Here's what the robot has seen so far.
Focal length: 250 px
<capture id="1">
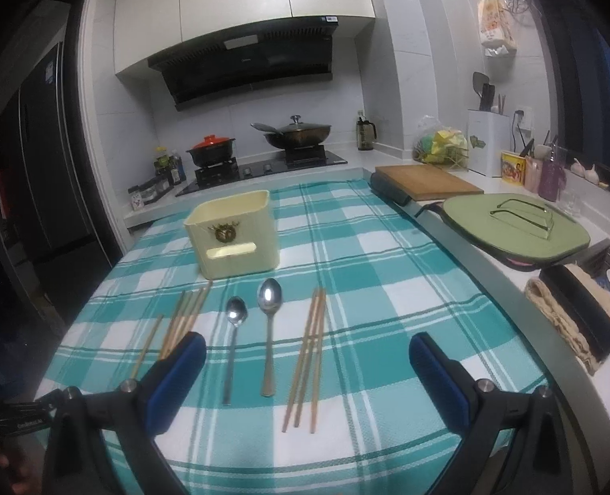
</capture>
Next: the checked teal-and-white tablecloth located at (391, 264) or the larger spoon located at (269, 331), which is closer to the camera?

The nearer one is the larger spoon.

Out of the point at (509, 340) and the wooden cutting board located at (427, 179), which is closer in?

The point at (509, 340), I think.

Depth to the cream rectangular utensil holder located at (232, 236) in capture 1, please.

42.0 centimeters or so.

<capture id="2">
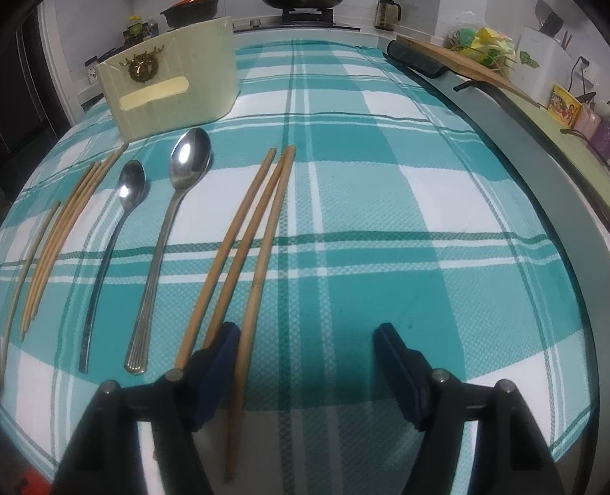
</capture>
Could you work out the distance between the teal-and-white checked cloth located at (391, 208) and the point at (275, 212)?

Estimated: 8.1 centimeters.

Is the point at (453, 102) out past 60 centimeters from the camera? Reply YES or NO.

NO.

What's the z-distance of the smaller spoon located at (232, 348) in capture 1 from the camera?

Around 30.8 centimeters.

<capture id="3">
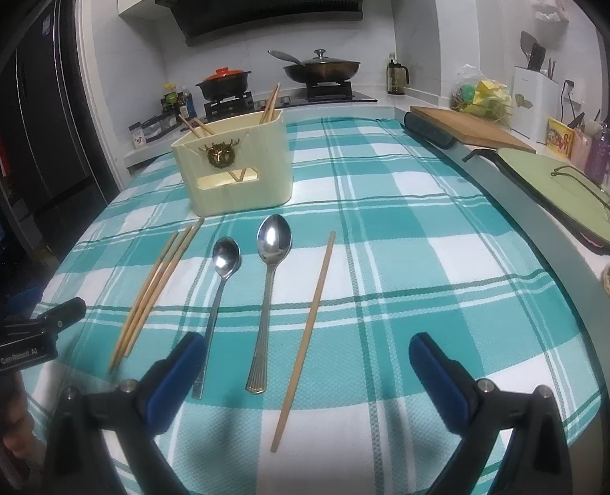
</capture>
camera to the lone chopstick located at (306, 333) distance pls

About 19.7 centimeters.

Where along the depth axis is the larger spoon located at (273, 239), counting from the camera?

27.1 centimeters or so.

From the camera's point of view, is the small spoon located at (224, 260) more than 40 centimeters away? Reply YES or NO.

NO.

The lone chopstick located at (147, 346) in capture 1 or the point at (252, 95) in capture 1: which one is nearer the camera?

The closer one is the lone chopstick located at (147, 346) in capture 1.

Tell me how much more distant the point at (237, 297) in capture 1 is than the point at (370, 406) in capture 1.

by 15.7 centimeters

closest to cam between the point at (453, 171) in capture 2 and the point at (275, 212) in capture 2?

The point at (275, 212) in capture 2, by the look of it.

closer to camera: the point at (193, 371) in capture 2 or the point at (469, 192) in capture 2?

Going with the point at (193, 371) in capture 2.

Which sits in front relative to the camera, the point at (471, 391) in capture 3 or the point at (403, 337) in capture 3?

The point at (471, 391) in capture 3 sits closer.

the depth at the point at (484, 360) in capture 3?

14.6 centimeters from the camera.

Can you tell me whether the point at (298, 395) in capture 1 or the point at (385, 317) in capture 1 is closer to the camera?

Closer: the point at (298, 395) in capture 1

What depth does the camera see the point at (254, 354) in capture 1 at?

I'd estimate 29.6 centimeters.

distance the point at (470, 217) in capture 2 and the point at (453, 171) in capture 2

Close to 5.9 centimeters.

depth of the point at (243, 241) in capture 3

30.2 centimeters.

